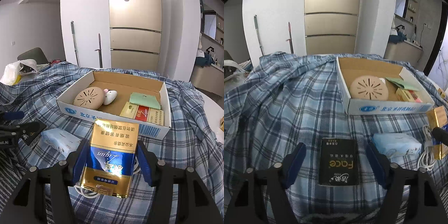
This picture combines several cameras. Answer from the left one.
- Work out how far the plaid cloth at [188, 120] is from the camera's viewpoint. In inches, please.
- 8.2 in
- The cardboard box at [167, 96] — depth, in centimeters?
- 22.6 cm
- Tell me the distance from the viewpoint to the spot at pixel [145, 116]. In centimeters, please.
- 19.9 cm
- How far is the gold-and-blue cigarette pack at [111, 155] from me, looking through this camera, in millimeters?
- 104 mm
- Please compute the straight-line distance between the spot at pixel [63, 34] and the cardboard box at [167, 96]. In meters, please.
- 1.932 m
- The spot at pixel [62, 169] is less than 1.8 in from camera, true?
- no
